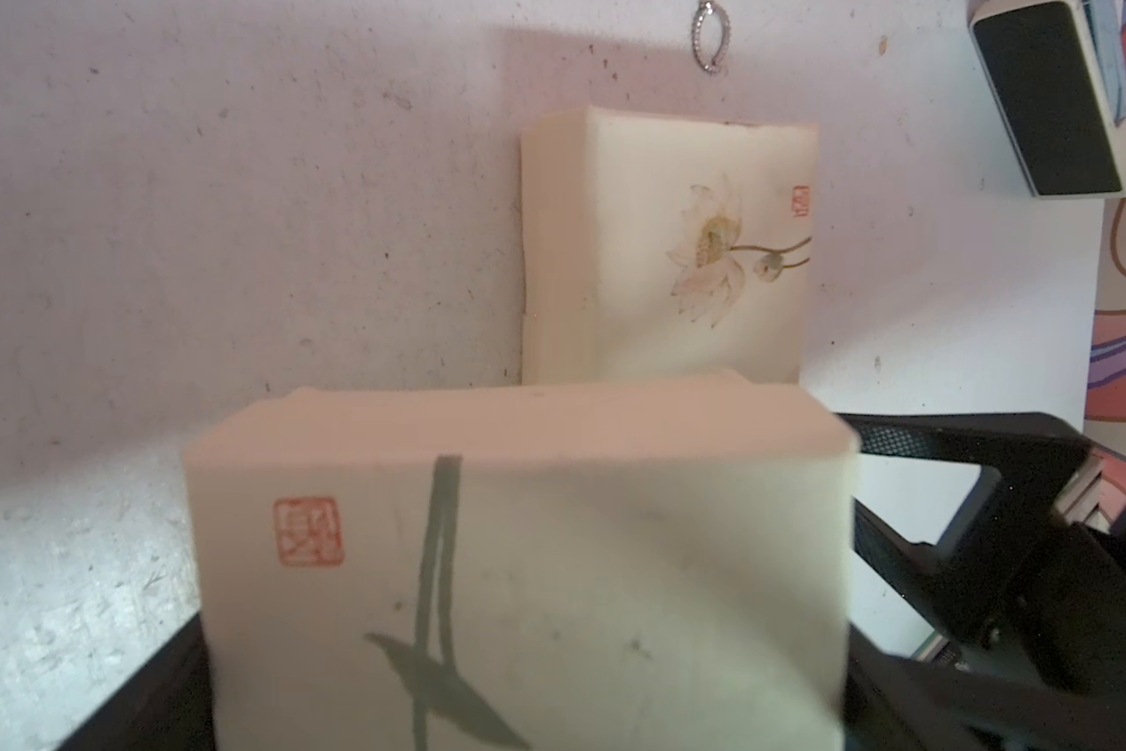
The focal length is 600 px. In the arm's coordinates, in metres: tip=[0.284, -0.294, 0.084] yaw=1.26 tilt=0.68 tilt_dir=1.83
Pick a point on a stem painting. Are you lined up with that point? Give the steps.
Stem painting: pixel (432, 671)
Going straight down, the gripper lands at: (511, 629)
Gap right in the image ≈ -0.020 m
Gap up in the image ≈ 0.008 m (measured in the arm's xy plane; from this camera angle, the point appears below the landing spot)
Image right, in the arm's axes = (cos(yaw), sin(yaw)) = (cos(1.26), sin(1.26)) = (0.306, 0.952)
Image up, in the arm's axes = (-sin(yaw), cos(yaw)) = (-0.952, 0.306)
Move = gap right × image right + gap up × image up = -0.020 × (0.306, 0.952) + 0.008 × (-0.952, 0.306) = (-0.014, -0.017) m
Goal = tip + move = (0.284, -0.294) + (-0.014, -0.017) = (0.270, -0.311) m
Distance to move = √((-0.014)² + (-0.017)²) = 0.022 m
Lined up (within 0.02 m)? 0.022 ≥ 0.02, so no
